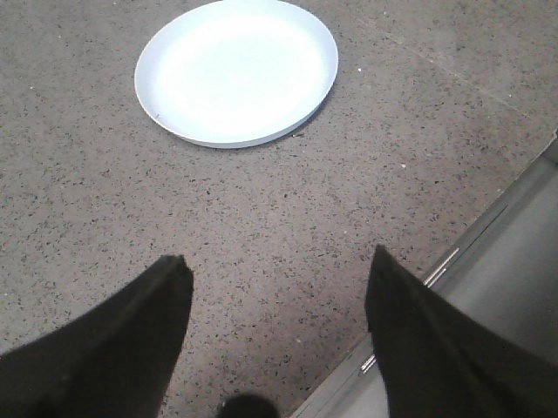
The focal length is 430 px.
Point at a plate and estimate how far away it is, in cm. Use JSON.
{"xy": [237, 71], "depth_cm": 40.4}
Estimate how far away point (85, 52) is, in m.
0.443
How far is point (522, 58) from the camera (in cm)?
38.5
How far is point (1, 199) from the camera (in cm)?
35.2
